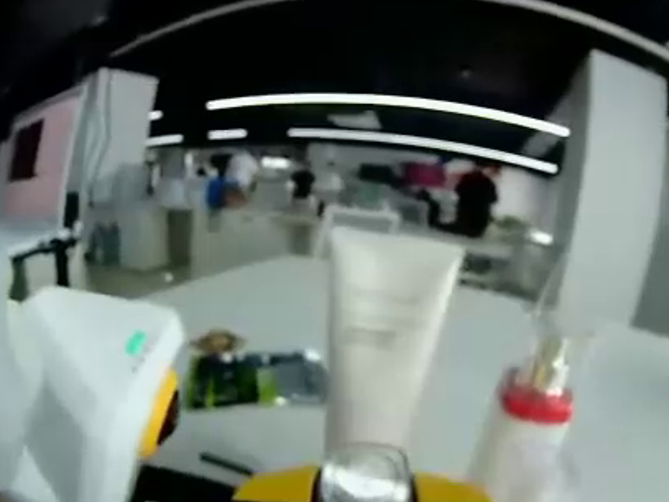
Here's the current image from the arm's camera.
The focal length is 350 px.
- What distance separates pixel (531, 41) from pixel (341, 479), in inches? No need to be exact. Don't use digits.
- one hundred thirty-nine inches
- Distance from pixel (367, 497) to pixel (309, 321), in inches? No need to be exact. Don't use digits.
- nineteen inches
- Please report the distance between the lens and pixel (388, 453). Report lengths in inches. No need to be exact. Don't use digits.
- four inches
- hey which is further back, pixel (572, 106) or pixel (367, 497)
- pixel (572, 106)
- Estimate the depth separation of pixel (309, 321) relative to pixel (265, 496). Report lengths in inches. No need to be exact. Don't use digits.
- nineteen inches
